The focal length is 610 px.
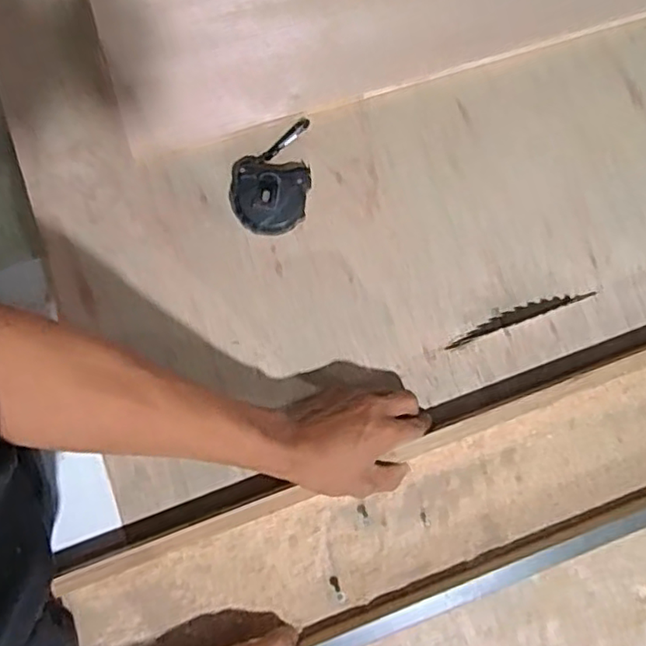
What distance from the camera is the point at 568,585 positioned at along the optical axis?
613mm

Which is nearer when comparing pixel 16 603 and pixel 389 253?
pixel 16 603

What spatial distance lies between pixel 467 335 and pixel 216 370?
0.25 metres

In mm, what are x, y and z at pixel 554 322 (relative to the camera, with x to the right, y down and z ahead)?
(230, -5, 622)

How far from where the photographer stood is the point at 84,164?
1.983 feet

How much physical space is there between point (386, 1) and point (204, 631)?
0.62m

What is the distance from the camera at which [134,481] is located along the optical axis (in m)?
0.60

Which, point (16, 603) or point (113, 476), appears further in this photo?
point (113, 476)

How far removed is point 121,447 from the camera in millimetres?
430

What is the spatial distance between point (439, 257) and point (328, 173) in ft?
0.46

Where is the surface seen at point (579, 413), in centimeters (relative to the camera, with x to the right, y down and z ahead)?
(24.1, 8.1, 60.3)

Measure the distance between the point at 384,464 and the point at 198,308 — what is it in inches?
8.84

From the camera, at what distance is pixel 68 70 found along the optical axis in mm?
589

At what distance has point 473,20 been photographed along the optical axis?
1.982 feet

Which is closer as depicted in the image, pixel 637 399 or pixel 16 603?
pixel 16 603

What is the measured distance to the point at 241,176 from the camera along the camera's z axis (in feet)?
1.89

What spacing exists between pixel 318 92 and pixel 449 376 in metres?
0.31

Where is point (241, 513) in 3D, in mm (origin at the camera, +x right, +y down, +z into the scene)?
(-71, 160, 567)

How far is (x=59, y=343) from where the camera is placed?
38.1 cm

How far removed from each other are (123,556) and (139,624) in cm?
6.4

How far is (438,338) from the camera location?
2.020 feet
